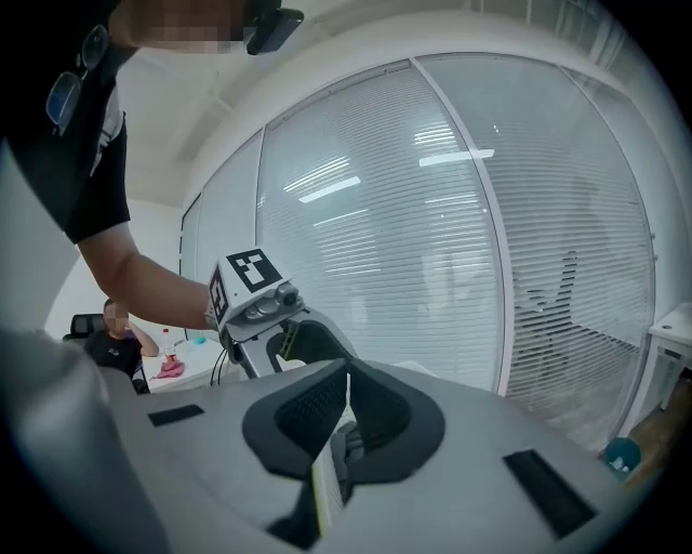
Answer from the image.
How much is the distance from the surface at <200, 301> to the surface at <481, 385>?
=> approximately 82.2 centimeters
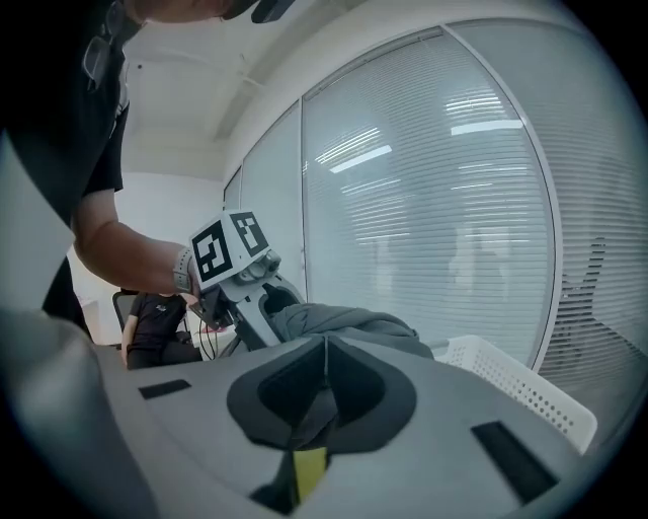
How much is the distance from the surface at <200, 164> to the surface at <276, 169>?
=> approximately 201.6 centimeters
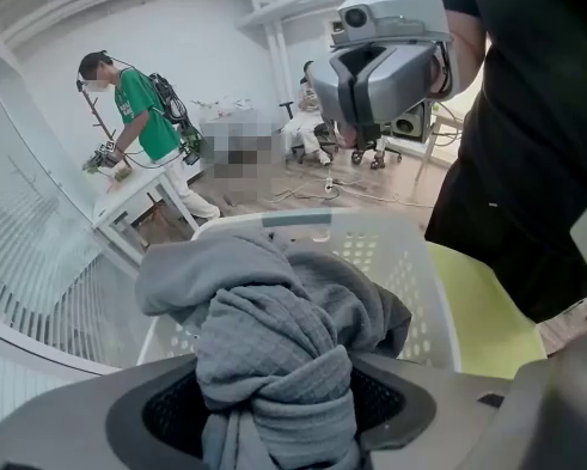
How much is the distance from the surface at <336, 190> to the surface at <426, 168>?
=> approximately 144.8 centimeters
